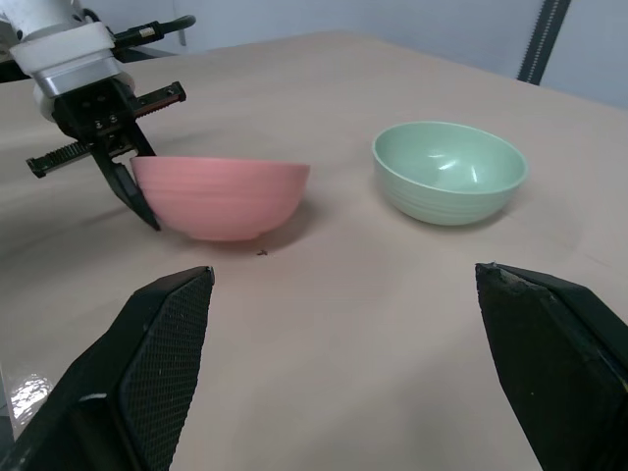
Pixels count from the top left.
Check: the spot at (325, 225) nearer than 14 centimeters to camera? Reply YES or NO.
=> NO.
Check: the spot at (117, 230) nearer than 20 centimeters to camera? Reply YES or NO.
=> NO.
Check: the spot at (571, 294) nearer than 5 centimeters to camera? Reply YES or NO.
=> NO.
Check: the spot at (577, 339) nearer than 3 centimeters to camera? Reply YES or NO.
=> NO.
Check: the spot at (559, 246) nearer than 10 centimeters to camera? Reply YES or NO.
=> NO.
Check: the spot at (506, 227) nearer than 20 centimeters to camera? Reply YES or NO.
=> NO.
